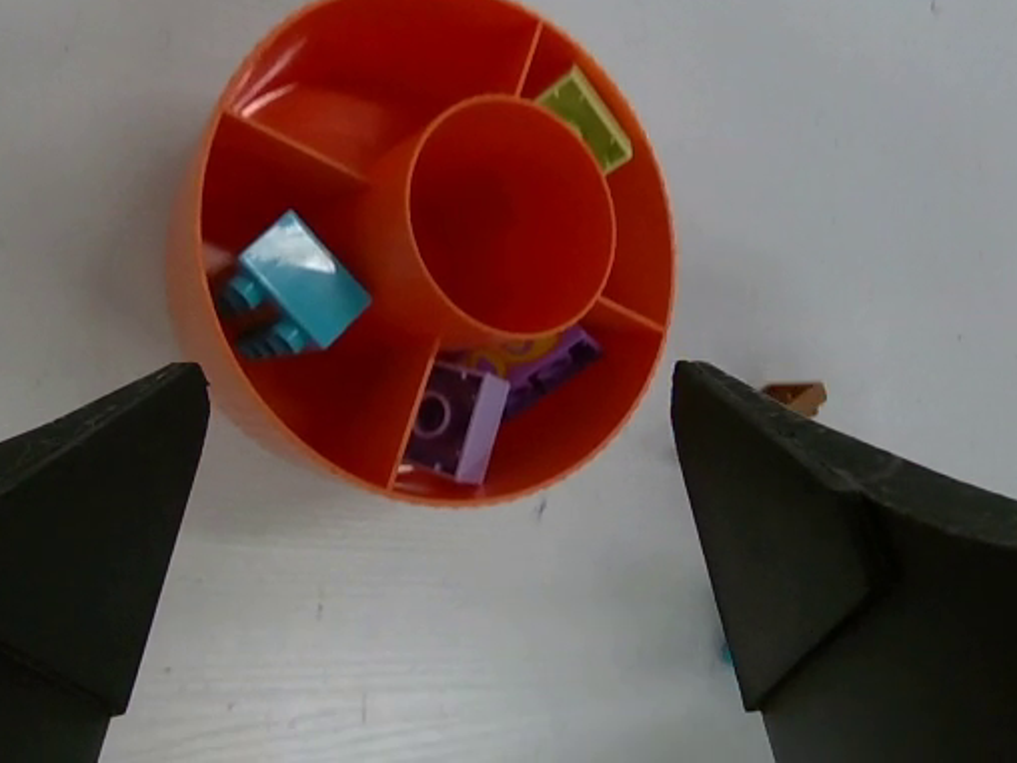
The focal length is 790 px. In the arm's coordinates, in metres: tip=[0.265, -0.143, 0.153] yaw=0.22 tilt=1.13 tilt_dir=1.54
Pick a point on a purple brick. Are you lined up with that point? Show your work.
Purple brick: pixel (463, 413)
Where the gripper would land if it went straight down: (284, 401)
Gap right in the image: about 0.039 m
Gap up in the image: about -0.005 m
Image right, in the arm's axes = (cos(yaw), sin(yaw)) = (cos(0.22), sin(0.22)) = (0.976, 0.218)
Image up, in the arm's axes = (-sin(yaw), cos(yaw)) = (-0.218, 0.976)
Move = gap right * image right + gap up * image up = 0.039 * (0.976, 0.218) + (-0.005) * (-0.218, 0.976) = (0.039, 0.004) m
New position = tip + move = (0.265, -0.143) + (0.039, 0.004) = (0.304, -0.139) m
Distance to move = sqrt(0.039^2 + 0.004^2) = 0.039 m
Lined up (within 0.02 m)? 0.039 >= 0.02, so no
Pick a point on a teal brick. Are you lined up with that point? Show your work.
Teal brick: pixel (301, 281)
Where the gripper would land if it went straight down: (284, 401)
Gap right in the image: about -0.011 m, after correcting for the viewing angle (in raw pixels, the point is right of the landing spot)
Gap up in the image: about 0.027 m
Image right, in the arm's axes = (cos(yaw), sin(yaw)) = (cos(0.22), sin(0.22)) = (0.976, 0.218)
Image up, in the arm's axes = (-sin(yaw), cos(yaw)) = (-0.218, 0.976)
Move = gap right * image right + gap up * image up = -0.011 * (0.976, 0.218) + 0.027 * (-0.218, 0.976) = (-0.017, 0.024) m
New position = tip + move = (0.265, -0.143) + (-0.017, 0.024) = (0.248, -0.119) m
Distance to move = sqrt((-0.017)^2 + 0.024^2) = 0.029 m
Lined up (within 0.02 m)? 0.029 >= 0.02, so no
